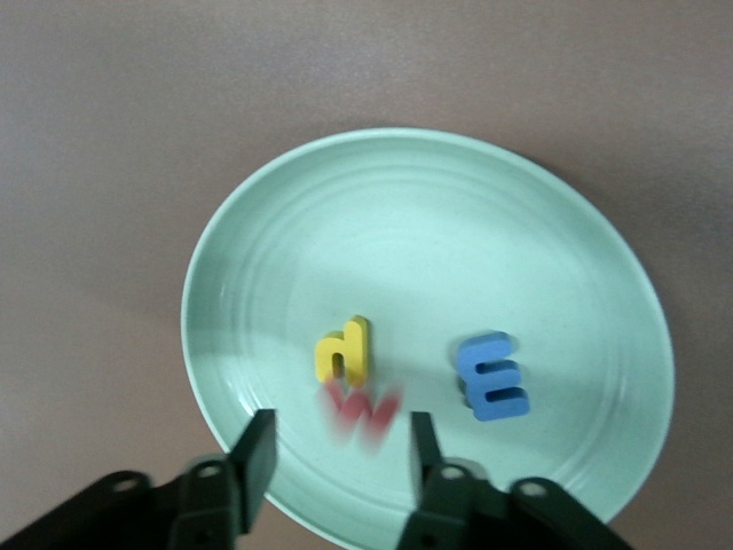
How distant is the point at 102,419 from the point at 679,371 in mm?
315

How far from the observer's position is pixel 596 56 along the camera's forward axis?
14.9cm

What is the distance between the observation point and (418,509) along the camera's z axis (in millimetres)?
95

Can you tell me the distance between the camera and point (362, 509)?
22.2 cm

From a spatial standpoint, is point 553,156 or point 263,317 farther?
point 263,317

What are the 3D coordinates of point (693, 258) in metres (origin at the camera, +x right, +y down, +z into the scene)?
(0.118, -0.008, 0.160)

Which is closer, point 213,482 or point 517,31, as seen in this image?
point 213,482

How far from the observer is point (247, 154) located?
0.636 feet

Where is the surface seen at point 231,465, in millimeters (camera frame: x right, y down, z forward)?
(-37, 50, 120)

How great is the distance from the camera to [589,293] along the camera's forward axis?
16.2 centimetres

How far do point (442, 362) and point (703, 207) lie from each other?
113 millimetres

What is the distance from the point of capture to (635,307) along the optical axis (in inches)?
5.92

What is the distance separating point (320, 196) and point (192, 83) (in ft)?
0.249

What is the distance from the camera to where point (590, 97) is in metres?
0.153

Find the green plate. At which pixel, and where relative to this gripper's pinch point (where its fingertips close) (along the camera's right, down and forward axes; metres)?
(549, 219), offset (0.073, -0.083, -0.009)

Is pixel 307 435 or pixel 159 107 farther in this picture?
pixel 307 435

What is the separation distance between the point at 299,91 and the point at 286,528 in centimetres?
24.3

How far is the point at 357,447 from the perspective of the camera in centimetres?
22.0
